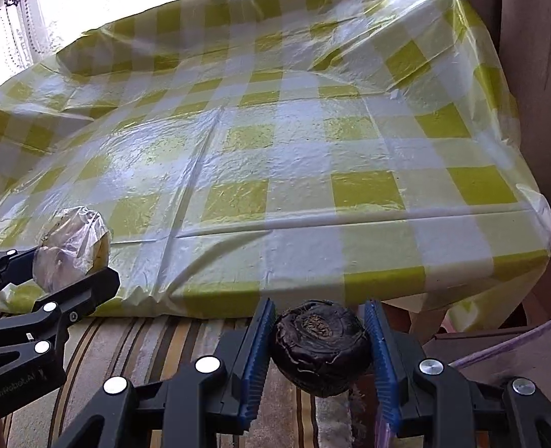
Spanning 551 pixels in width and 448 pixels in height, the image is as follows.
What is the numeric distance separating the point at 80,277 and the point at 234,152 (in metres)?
0.22

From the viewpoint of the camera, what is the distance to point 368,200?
0.25m

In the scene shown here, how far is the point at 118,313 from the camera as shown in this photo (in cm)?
22.1

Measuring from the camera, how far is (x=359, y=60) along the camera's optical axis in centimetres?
41.8

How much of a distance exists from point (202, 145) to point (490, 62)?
348 millimetres

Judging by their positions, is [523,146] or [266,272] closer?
[266,272]

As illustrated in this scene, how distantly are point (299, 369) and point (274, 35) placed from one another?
0.63 meters

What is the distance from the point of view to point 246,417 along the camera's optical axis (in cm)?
6.7

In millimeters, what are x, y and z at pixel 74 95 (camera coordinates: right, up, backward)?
(-452, 277, -540)

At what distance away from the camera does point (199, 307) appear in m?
0.21

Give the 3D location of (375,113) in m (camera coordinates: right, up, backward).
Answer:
(0.120, 0.138, -0.353)

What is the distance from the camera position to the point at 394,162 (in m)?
0.28

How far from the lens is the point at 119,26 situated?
0.55 meters

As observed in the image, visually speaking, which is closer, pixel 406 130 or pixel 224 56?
pixel 406 130

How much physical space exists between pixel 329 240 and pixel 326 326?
126 millimetres

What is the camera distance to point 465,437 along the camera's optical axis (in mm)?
44

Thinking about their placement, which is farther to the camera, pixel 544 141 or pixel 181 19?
pixel 181 19

